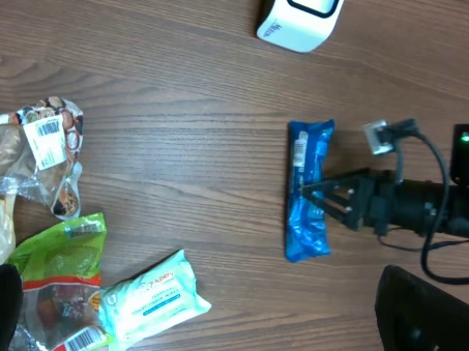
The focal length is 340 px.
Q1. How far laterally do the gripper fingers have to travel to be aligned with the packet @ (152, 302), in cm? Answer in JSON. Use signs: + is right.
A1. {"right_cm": -4.9}

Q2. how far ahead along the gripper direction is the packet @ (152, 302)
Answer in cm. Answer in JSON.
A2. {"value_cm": 21.7}

